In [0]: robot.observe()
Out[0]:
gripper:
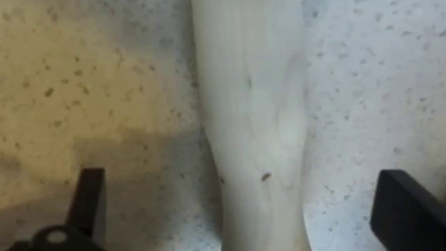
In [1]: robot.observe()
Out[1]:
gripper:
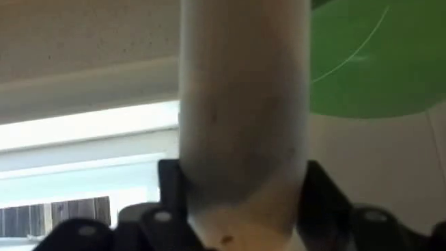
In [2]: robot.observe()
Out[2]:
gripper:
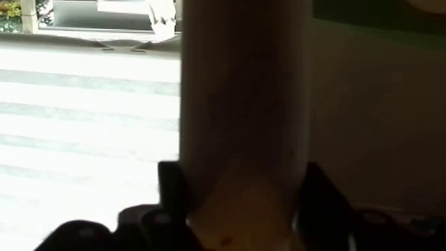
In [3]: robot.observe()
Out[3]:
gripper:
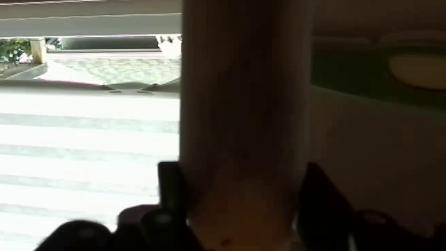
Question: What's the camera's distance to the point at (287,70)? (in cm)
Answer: 14.7 cm.

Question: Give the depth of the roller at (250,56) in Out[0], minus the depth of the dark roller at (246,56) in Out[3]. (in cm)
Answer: 2.2 cm.

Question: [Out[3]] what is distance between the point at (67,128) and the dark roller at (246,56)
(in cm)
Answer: 65.5 cm.

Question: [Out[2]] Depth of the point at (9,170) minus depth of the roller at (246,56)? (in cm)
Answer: 64.6 cm.

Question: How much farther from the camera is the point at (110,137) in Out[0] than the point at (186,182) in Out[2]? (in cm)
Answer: 4.0 cm.

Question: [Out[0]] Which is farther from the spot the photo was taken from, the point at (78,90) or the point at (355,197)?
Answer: The point at (355,197).

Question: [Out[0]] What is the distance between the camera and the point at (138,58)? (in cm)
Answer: 18.9 cm.

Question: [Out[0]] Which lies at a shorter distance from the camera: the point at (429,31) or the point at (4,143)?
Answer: The point at (4,143).

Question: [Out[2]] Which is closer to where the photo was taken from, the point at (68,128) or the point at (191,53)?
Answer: The point at (191,53).

